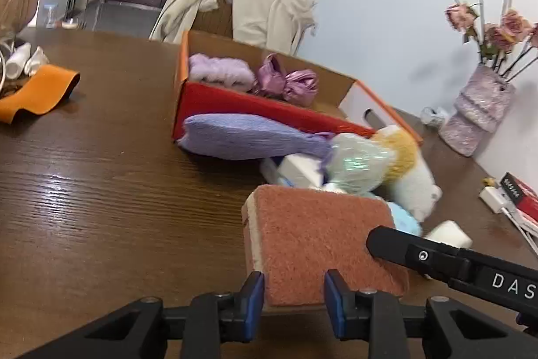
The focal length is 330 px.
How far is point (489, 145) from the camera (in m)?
0.769
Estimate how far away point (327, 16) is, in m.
1.632
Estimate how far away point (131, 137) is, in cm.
29.4
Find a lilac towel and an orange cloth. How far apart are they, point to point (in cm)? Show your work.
Lilac towel: at (225, 135), depth ≈ 25.9 cm
Orange cloth: at (52, 84), depth ≈ 27.3 cm
Gap in the image plane ≈ 22.6 cm
Depth gap = 27.3 − 25.9 = 1.4 cm
Distance = √(gap in the image plane² + depth gap²) = √(22.6² + 1.4²) = 22.6 cm
